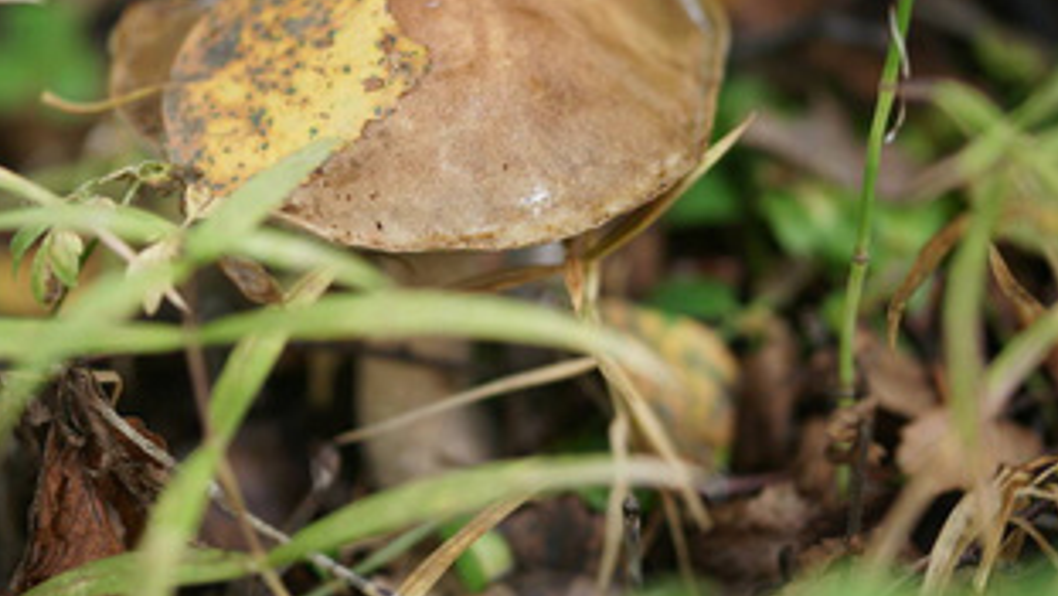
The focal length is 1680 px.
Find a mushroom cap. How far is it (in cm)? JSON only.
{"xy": [433, 80], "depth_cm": 25.0}
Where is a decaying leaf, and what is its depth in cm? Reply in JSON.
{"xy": [83, 522], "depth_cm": 23.9}
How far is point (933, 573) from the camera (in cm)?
22.4
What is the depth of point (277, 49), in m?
0.264
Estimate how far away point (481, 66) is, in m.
0.252
